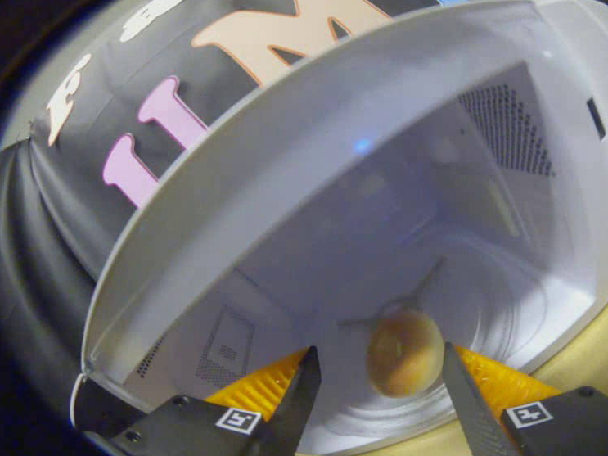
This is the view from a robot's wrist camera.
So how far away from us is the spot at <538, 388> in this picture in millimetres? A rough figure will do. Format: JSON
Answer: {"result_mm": 52}
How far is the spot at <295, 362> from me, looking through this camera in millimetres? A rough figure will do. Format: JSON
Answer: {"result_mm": 122}
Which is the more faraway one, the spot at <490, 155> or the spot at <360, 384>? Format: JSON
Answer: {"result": "spot at <360, 384>"}
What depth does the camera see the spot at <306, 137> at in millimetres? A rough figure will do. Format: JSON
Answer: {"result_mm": 63}
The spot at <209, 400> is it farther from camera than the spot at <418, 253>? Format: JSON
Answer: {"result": false}
